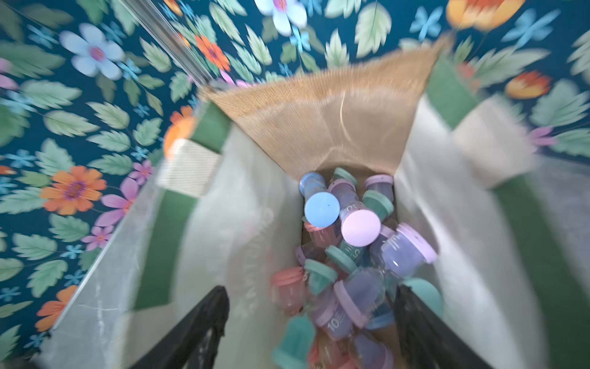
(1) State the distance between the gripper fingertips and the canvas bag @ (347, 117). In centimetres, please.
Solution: 15.0 cm
